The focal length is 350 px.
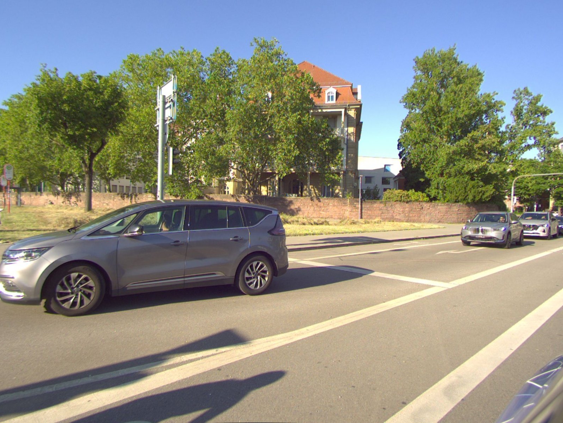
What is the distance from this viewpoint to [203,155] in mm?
42233

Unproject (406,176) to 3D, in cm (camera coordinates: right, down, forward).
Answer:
(2662, -715, 7702)

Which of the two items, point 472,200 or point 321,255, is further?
point 472,200

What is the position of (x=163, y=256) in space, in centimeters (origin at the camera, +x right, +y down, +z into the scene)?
(-185, 68, 537)

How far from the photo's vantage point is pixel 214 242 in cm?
584

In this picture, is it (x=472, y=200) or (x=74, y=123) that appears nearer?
(x=74, y=123)

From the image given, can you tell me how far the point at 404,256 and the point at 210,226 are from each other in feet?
26.4

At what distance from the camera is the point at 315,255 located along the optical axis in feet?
38.2

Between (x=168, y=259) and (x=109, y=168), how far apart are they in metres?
40.4

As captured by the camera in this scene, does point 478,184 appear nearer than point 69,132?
No

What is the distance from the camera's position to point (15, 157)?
4407cm

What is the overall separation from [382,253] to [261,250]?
7.29 meters

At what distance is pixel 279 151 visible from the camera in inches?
1368

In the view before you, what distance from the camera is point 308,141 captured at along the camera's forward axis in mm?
37266

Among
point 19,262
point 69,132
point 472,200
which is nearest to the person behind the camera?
point 19,262

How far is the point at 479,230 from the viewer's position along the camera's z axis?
16148 mm

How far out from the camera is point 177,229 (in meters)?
5.63

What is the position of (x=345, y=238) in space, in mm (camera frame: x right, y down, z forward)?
(2915, 1219, 16478)

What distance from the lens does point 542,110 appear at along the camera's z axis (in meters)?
42.7

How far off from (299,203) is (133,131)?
65.3ft

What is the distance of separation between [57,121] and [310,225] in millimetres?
18878

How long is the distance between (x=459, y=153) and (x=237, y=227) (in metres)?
44.2

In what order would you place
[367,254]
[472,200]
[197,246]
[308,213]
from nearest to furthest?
[197,246], [367,254], [308,213], [472,200]
